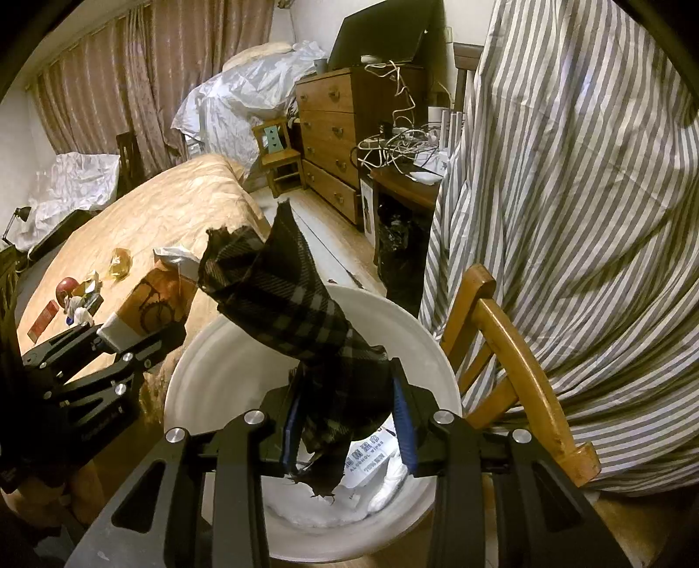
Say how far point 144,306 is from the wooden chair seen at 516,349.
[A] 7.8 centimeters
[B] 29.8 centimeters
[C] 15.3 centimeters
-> [B]
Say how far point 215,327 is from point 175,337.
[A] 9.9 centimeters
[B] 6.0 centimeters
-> [A]
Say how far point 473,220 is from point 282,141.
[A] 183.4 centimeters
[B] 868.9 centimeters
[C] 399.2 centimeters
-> [A]
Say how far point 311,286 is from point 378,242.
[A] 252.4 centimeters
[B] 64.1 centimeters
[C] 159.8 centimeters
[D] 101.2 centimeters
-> [D]
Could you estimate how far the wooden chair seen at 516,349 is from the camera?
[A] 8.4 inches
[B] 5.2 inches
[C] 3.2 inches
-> [A]
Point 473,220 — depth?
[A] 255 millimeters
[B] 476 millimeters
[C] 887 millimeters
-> [B]
